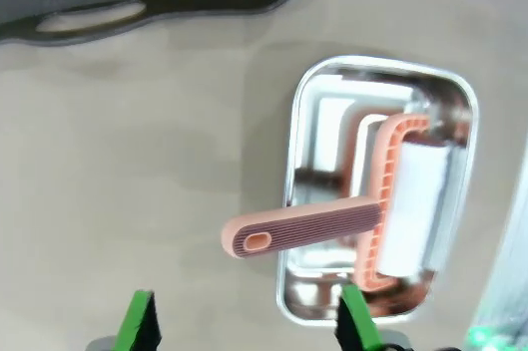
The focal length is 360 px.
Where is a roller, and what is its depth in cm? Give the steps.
Pixel: (322, 231)
Opposite edges: (297, 206), (304, 245)
Apparent size = sqrt((304 - 297)^2 + (245 - 206)^2) = 40 px
Real size: about 2.4 cm
Depth = focal length * real size / apparent size = 360 * 2.4 / 40 = 21.6 cm
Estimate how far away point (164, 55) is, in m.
0.239
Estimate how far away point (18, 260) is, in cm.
29.3
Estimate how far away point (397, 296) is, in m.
0.267
